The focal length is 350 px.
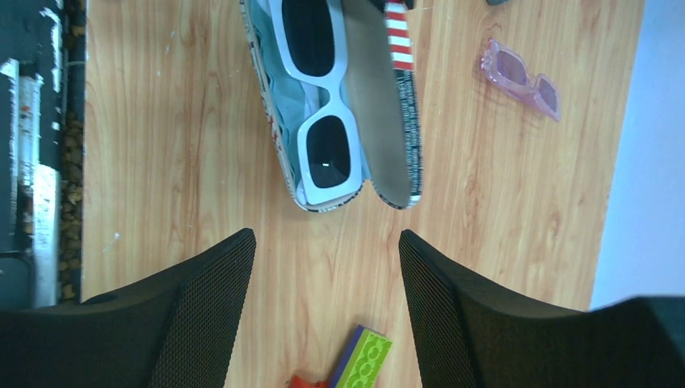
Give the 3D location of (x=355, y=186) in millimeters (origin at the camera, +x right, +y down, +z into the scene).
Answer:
(12, -4, 247)

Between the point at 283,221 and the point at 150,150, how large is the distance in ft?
0.365

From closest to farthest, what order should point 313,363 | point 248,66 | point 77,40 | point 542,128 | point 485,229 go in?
1. point 77,40
2. point 248,66
3. point 313,363
4. point 485,229
5. point 542,128

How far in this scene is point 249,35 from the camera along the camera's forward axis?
0.690 ft

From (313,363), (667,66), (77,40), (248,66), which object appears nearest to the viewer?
(77,40)

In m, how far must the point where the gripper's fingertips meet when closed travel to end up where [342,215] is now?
0.166

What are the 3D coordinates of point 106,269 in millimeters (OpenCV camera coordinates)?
(-154, 51, 228)

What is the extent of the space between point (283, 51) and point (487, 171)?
0.295m

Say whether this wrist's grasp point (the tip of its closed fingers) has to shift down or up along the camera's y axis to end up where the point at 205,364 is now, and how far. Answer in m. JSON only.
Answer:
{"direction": "down", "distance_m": 0.029}

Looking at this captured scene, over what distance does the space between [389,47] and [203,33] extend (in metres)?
0.137

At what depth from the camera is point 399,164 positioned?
0.208 meters

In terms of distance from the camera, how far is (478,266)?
1.391 ft

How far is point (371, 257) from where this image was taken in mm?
338

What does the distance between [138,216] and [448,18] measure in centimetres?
33.0

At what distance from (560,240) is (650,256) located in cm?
16.2

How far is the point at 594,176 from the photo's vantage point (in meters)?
0.536

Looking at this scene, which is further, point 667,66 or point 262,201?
point 667,66

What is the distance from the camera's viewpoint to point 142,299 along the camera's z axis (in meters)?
0.074

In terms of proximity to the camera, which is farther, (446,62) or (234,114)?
(446,62)

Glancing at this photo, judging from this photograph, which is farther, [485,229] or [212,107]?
[485,229]

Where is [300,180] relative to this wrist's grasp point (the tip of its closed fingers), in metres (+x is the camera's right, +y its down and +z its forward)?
(-0.020, -0.027, 0.079)

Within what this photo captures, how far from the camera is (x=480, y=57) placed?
37.5cm

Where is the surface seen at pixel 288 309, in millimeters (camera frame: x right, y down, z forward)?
(-44, 102, 301)

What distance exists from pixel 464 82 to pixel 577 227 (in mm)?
334

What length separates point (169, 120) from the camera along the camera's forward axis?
235 mm

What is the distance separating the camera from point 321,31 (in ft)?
0.693

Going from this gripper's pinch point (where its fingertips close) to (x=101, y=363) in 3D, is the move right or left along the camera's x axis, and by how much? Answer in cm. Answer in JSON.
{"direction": "left", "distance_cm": 3.3}
